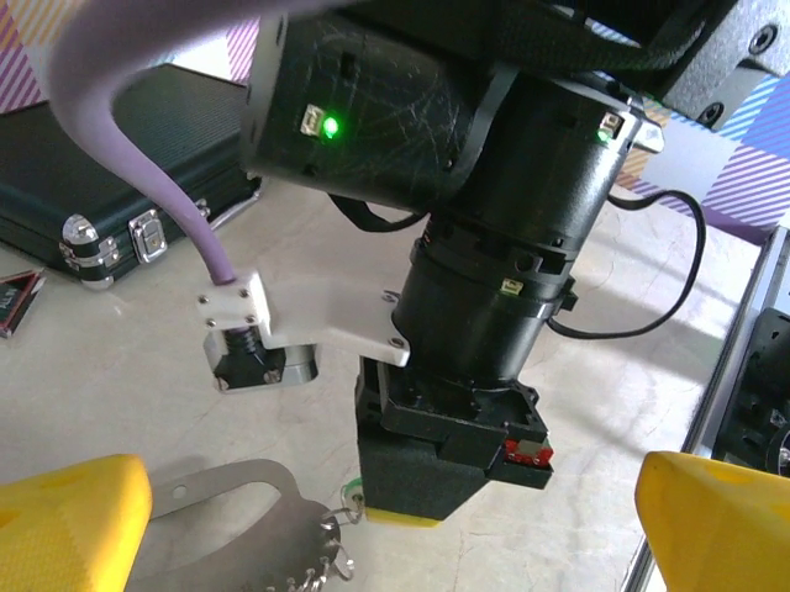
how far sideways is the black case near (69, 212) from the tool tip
The off-center distance of the black case from the gripper centerline is 0.227 metres left.
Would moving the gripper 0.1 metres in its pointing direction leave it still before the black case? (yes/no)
Yes.
